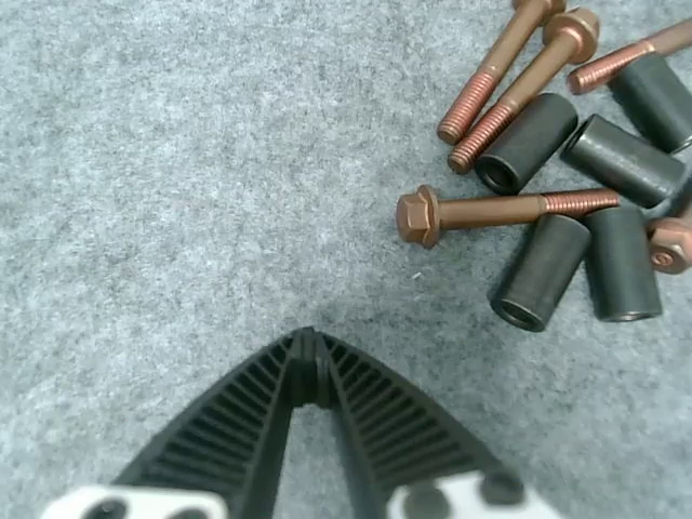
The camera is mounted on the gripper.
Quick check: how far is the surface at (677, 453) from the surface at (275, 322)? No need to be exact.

The actual distance between the surface at (677, 453) and the surface at (275, 322) is close to 13 centimeters.

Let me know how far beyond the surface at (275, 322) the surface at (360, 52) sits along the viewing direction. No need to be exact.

The additional distance from the camera to the surface at (360, 52), beyond the surface at (275, 322), is 3 centimeters.

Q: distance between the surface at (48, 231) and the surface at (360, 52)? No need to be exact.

Taking depth into account, the surface at (48, 231) and the surface at (360, 52) are 13 centimeters apart.

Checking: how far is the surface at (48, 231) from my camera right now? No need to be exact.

By my estimate, the surface at (48, 231) is 16 centimeters from the camera.

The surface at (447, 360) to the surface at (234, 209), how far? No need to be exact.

Measured in 3D, the distance from the surface at (447, 360) to the surface at (234, 209) is 9 centimeters.

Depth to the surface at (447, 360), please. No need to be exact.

The range from the camera to the surface at (447, 360) is 15 centimeters.

